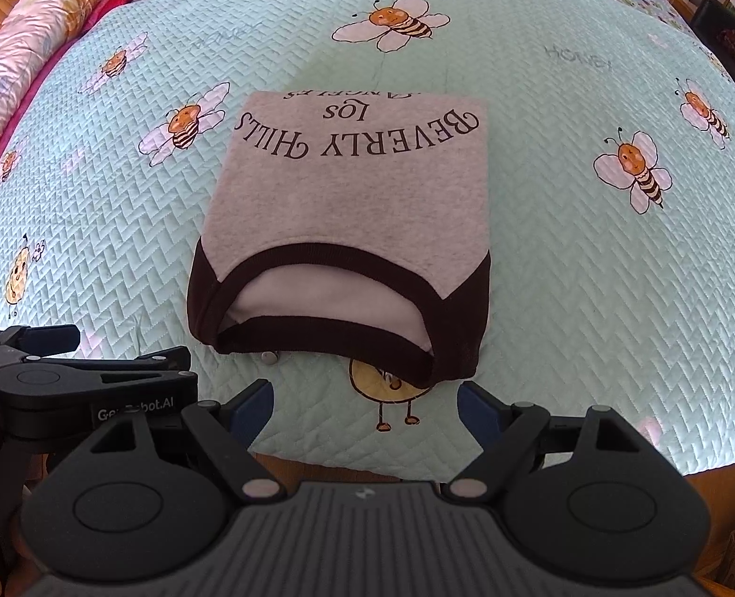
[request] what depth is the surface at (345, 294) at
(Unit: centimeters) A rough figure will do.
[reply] 27cm
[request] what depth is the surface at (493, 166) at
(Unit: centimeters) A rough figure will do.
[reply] 34cm
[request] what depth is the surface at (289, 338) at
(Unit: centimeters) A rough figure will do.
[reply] 27cm
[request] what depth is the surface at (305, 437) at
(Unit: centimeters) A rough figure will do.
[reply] 27cm
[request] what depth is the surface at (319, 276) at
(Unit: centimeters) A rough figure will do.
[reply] 27cm
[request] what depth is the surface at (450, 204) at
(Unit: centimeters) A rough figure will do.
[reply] 28cm
